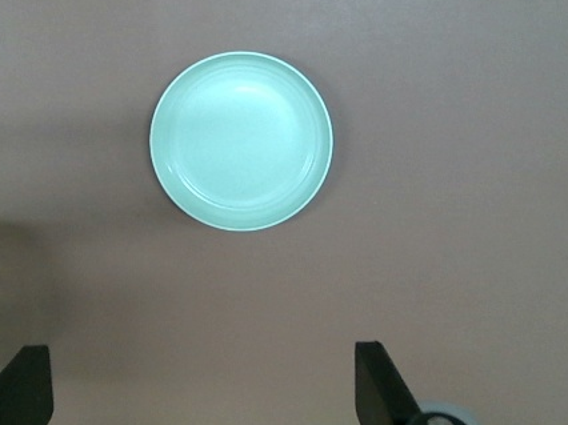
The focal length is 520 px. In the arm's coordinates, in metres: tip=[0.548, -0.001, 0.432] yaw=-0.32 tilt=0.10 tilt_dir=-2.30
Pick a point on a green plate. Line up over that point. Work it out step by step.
Green plate: at (242, 140)
Going straight down, the gripper lands at: (247, 126)
Error right in the picture ≈ -0.007 m
Error up in the picture ≈ -0.015 m
Picture right, in the arm's axes = (cos(yaw), sin(yaw)) = (cos(-0.32), sin(-0.32)) = (0.949, -0.315)
Picture up, in the arm's axes = (-sin(yaw), cos(yaw)) = (0.315, 0.949)
Move = error right · picture right + error up · picture up = -0.007 · (0.949, -0.315) + (-0.015) · (0.315, 0.949) = (-0.011, -0.012) m
Goal = tip + move = (0.548, -0.001) + (-0.011, -0.012) = (0.537, -0.013) m
Length of the move = √((-0.011)² + (-0.012)²) = 0.016 m
Lined up before moving (within 0.02 m)? 0.016 < 0.02, so yes
